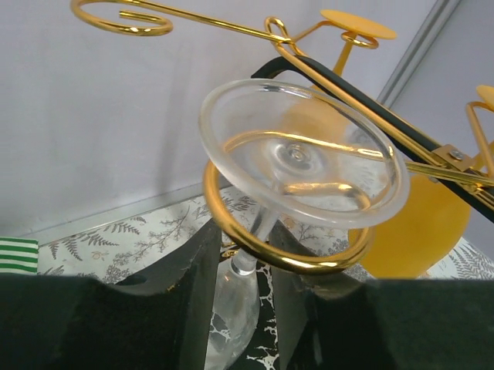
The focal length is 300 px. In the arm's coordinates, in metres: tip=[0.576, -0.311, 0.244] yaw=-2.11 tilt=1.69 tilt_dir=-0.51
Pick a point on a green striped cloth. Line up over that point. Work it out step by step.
Green striped cloth: pixel (18, 252)
Spot straight below the gripper: (241, 226)
Offset right in the image ≈ -0.191 m
Offset up in the image ≈ 0.085 m (as if seen from straight overhead; perspective puts the point's pixel below the landing spot)
Image right, in the arm's axes = (cos(yaw), sin(yaw)) = (cos(-2.11), sin(-2.11)) = (-0.513, -0.858)
Image up, in the arm's axes = (-sin(yaw), cos(yaw)) = (0.858, -0.513)
Move = offset right × image right + offset up × image up = -0.191 × (-0.513, -0.858) + 0.085 × (0.858, -0.513) = (0.171, 0.120) m
Target = tip + move = (0.576, -0.311) + (0.171, 0.120) = (0.747, -0.191) m
Length of the move = √(0.171² + 0.120²) = 0.209 m
Lined up to begin with (within 0.02 m)? 0.209 ≥ 0.02, so no
